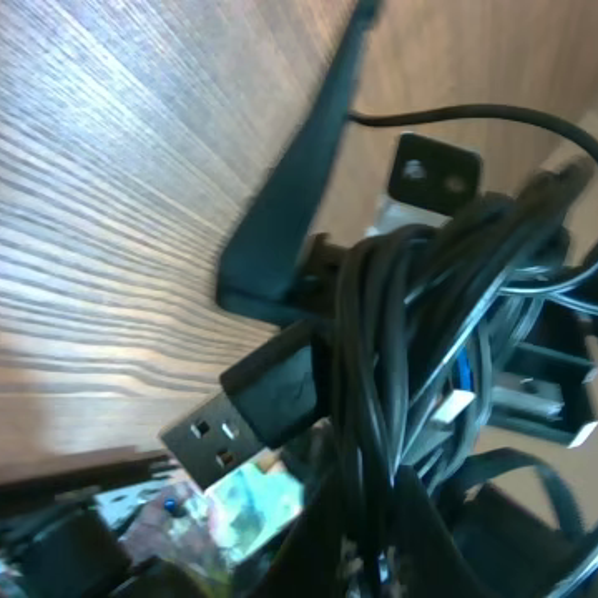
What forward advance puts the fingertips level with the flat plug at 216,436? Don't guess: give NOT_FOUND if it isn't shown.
38 millimeters
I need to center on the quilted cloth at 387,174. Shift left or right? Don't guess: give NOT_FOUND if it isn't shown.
NOT_FOUND
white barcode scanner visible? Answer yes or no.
no
